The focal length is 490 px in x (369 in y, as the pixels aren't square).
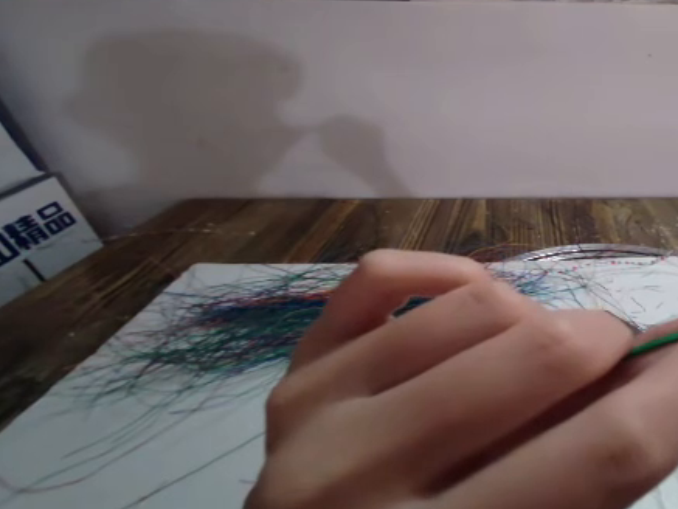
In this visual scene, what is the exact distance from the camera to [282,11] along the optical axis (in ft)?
2.10

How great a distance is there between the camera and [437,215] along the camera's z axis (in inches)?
27.78

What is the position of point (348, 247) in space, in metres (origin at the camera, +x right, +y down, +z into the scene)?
(0.012, -0.011, 0.664)

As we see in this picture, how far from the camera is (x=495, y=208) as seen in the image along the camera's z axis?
0.70 meters

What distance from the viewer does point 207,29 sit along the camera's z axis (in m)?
0.69

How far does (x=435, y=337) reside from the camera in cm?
9.0

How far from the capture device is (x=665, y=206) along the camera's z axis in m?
0.62

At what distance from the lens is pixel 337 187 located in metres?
0.79

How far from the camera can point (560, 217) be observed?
0.64 m

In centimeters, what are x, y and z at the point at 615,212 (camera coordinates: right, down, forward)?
(37.3, -6.5, 62.3)

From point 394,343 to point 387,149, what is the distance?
0.68m

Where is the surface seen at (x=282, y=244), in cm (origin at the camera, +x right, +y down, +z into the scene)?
(-6.5, -1.8, 69.9)

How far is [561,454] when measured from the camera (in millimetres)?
72
